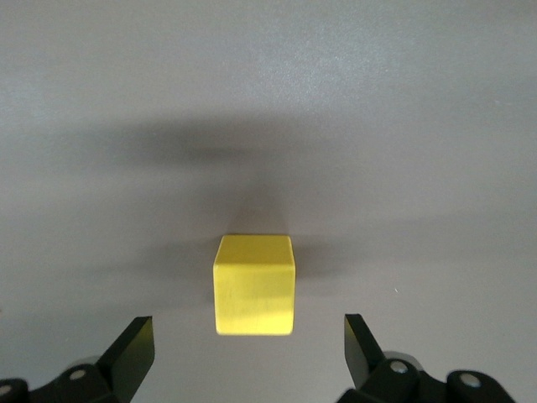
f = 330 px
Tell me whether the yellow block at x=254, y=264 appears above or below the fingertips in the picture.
above
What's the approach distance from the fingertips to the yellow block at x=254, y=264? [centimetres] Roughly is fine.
4
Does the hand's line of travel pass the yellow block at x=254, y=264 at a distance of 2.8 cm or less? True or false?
true
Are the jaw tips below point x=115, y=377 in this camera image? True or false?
false
